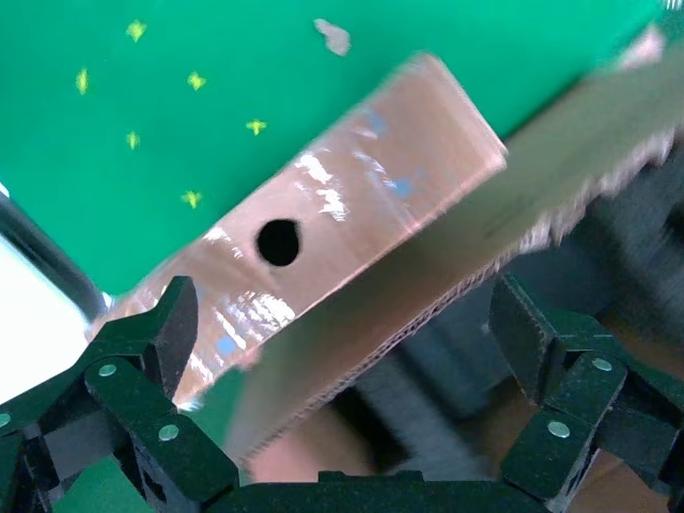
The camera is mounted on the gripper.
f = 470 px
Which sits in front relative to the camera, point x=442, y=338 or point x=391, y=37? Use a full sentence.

Between point x=442, y=338 and point x=391, y=37, the lens is nearest to point x=391, y=37.

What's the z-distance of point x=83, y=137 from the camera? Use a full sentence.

The camera is separated from point x=83, y=137 by 43.3 centimetres.

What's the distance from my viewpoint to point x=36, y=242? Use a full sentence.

Point x=36, y=242 appears at a camera distance of 46.2 centimetres.

